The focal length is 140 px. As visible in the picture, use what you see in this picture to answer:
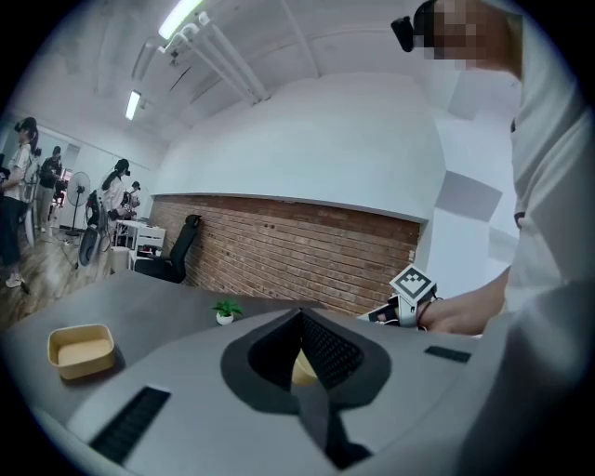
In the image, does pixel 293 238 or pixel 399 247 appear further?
pixel 293 238

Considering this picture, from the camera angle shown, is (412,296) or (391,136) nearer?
(412,296)

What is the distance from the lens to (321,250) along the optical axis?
98.1 centimetres

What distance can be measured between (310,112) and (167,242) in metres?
2.952

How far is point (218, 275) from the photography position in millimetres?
1353

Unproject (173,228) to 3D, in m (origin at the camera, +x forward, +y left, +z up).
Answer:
(1.980, 2.164, 0.191)

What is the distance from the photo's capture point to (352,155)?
838 mm

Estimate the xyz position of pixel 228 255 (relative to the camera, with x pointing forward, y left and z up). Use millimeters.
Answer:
(1326, 696, -163)

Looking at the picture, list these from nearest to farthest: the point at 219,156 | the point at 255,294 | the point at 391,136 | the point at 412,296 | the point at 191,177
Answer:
the point at 412,296, the point at 391,136, the point at 255,294, the point at 219,156, the point at 191,177

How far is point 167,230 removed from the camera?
209.4 centimetres

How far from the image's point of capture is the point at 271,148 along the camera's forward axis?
3.700ft

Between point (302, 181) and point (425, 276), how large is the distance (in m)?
0.919

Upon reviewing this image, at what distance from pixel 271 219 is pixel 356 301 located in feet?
2.966

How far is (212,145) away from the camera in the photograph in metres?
1.601

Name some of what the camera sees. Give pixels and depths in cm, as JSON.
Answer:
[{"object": "small potted plant", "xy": [225, 312], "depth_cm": 42.6}]

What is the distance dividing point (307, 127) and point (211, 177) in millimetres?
1209

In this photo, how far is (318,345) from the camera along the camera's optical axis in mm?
81

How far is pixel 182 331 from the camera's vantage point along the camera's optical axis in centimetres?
32.0
